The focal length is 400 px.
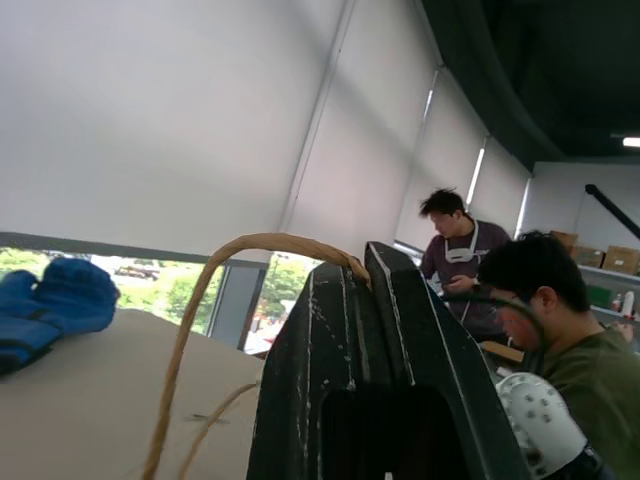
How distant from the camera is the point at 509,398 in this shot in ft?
0.914

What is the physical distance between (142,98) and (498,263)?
0.966 metres

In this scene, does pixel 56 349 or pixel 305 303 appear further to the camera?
pixel 56 349

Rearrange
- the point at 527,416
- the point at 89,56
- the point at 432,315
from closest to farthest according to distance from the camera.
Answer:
the point at 432,315 < the point at 527,416 < the point at 89,56

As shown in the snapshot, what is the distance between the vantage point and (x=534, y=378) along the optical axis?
287 mm

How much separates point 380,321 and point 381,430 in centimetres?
1.7

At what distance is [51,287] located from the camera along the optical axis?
1.986 ft

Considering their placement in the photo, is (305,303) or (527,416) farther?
(527,416)

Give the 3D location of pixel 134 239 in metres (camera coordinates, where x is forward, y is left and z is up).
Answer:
(1.088, 0.509, 0.005)

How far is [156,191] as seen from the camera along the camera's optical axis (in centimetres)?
111.3

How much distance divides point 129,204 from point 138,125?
208mm

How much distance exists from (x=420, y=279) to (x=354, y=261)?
1.6 cm

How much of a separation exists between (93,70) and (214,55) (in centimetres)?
38.4

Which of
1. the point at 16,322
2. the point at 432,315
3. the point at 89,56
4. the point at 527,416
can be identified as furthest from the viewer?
the point at 89,56

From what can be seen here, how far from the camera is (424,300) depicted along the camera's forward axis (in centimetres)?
6.9

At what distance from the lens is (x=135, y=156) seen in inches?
40.88

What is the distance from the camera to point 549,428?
268 millimetres

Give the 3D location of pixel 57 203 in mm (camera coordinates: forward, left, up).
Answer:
(892, 594, 86)

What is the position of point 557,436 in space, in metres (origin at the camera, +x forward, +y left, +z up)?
(0.266, -0.161, -0.133)

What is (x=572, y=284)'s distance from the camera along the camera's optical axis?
84.3cm

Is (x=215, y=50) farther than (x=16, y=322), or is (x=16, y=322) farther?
(x=215, y=50)

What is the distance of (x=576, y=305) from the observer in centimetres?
84.3

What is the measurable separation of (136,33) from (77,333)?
770mm
